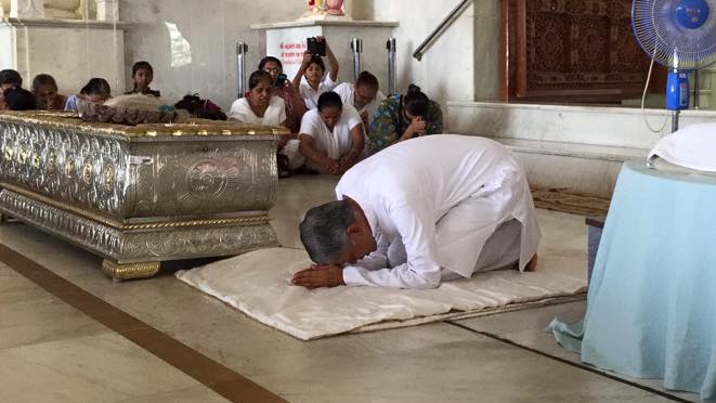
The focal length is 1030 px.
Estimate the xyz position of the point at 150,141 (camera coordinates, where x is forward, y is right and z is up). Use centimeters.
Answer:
(456, -91, 26)

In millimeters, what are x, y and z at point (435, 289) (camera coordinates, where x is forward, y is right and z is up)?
(4138, 315, -357)

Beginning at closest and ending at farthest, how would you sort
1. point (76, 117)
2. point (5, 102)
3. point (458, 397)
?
point (458, 397) < point (76, 117) < point (5, 102)

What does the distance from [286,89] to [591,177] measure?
2.87 m

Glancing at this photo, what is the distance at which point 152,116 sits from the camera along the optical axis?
5.04 metres

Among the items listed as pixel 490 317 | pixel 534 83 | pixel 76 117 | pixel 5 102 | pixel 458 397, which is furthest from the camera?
pixel 534 83

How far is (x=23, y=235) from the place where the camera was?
5.95 meters

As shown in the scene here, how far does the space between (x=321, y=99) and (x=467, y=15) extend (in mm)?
2112

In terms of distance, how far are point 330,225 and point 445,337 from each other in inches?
25.8

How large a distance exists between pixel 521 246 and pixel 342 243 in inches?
34.5

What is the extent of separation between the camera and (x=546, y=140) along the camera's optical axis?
8.48m

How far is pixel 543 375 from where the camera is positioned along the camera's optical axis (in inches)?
124

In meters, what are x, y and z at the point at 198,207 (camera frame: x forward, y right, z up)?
(4.78, -0.73, -0.03)

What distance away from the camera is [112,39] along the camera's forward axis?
10.4 meters

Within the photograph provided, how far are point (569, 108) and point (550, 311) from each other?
447 centimetres

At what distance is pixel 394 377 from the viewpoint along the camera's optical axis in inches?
124

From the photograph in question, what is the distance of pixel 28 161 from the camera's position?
5.87 meters

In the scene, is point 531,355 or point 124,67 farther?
point 124,67

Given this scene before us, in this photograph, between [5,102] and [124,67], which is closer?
[5,102]

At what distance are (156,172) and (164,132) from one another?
19 cm

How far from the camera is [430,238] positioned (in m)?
4.00

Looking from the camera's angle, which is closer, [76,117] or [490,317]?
[490,317]

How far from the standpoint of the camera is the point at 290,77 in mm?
10667
